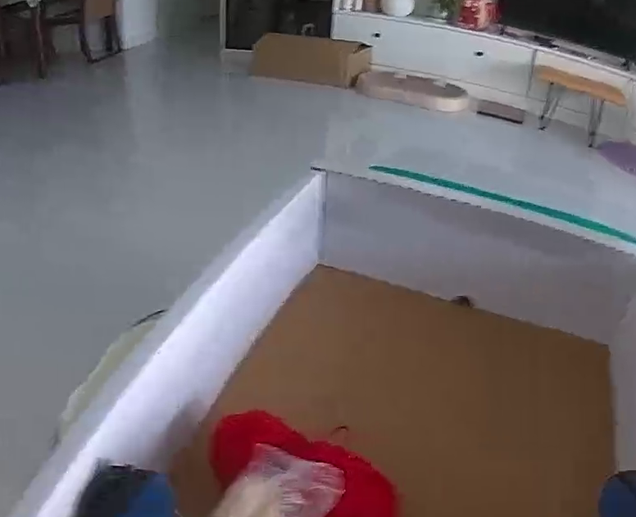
which is nearer, pixel x=548, y=23 or pixel x=39, y=371
Pixel x=39, y=371
Estimate the distance between the camera and pixel x=539, y=215. Answer in m. Roughly is fine.
About 0.4 m
Say how far pixel x=39, y=371 is from pixel x=539, y=215. Answer in m. Roughly is fine.
About 1.3 m
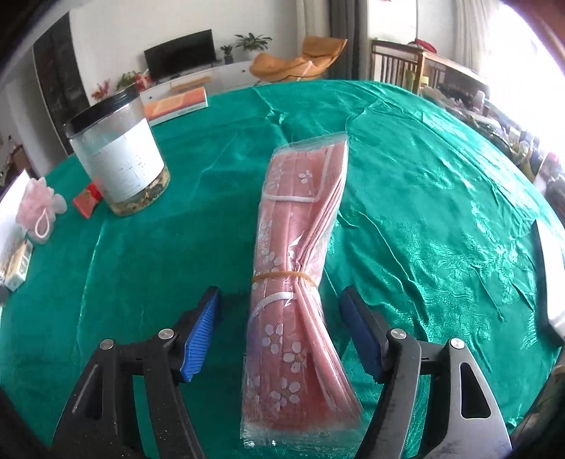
which is nearer, pixel x=375, y=95 or the mask pack at x=300, y=282
The mask pack at x=300, y=282
Estimate the distance between the camera and pixel x=311, y=271. Answer in m. Roughly is fine.
About 0.1 m
Say how far the mask pack at x=300, y=282 is from pixel x=164, y=312. Answer in m. Roughly is fine.
About 0.1 m
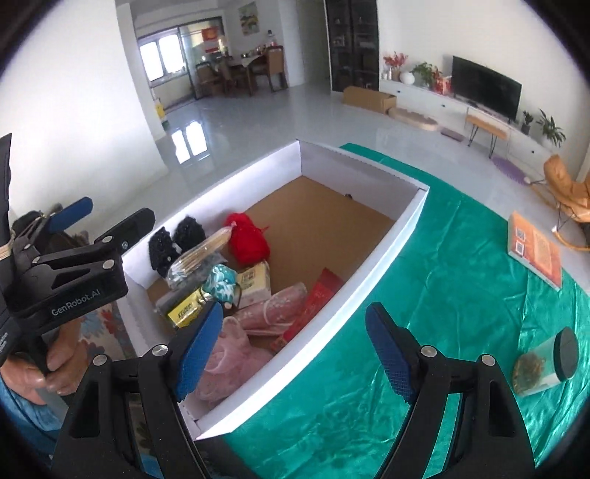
which is nearer, the white box at x=369, y=269 or pixel x=377, y=74
The white box at x=369, y=269
Estimate the distance between the camera and pixel x=444, y=214. Answer in m. Roughly is fine.
About 0.4 m
Say how far pixel x=377, y=74 is from the white box at x=369, y=269. Answer in m. Roughly is fine.
About 3.3 m
